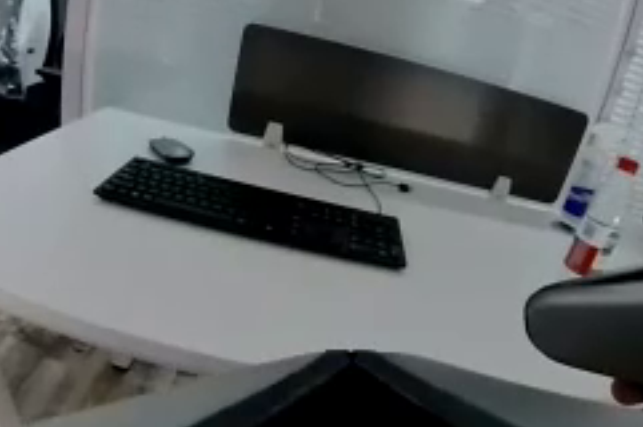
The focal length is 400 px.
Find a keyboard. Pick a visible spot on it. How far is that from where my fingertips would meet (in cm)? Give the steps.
Where the fingertips would meet: at (375, 344), depth ~ 11.0 cm
Keyboard: at (249, 209), depth ~ 56.5 cm
Forward = object depth - fingertip depth = 56.5 - 11.0 = 45.5 cm
Right of the fingertips ~ -14.9 cm
Down from the fingertips ~ 1.9 cm
Total distance = sqrt(forward**2 + right**2 + down**2) = sqrt(45.5**2 + (-14.9)**2 + 1.9**2) = 47.9 cm
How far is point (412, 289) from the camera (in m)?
0.506
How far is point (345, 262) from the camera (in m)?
0.528
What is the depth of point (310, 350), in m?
0.368
